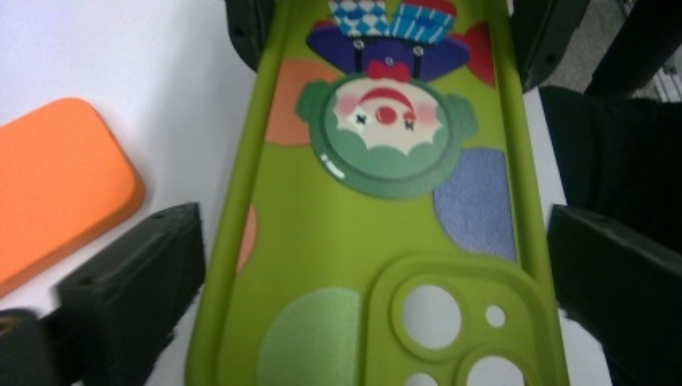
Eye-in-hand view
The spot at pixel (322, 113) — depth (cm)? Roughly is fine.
Roughly 9 centimeters.

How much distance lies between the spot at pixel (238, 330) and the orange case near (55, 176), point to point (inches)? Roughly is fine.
Roughly 6 inches.

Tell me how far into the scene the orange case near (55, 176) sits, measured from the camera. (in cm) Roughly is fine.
Roughly 16 centimeters.

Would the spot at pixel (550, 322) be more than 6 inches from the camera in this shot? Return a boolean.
False

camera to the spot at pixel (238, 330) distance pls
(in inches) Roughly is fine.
Roughly 3 inches.

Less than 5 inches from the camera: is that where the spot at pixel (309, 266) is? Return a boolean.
True

